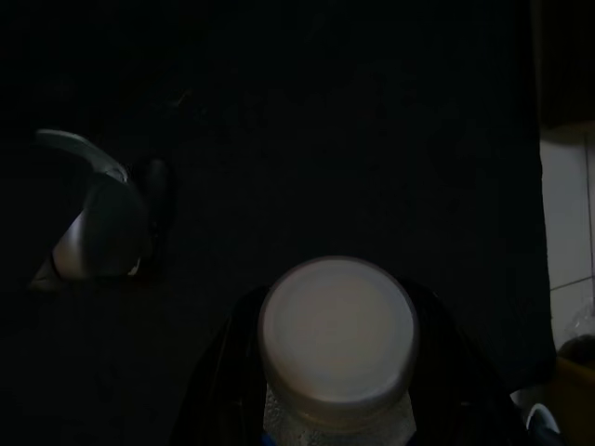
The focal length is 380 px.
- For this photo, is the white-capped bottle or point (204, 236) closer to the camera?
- The white-capped bottle
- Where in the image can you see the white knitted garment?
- The camera can't see the white knitted garment from here.
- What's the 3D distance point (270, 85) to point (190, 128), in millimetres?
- Roughly 148 mm
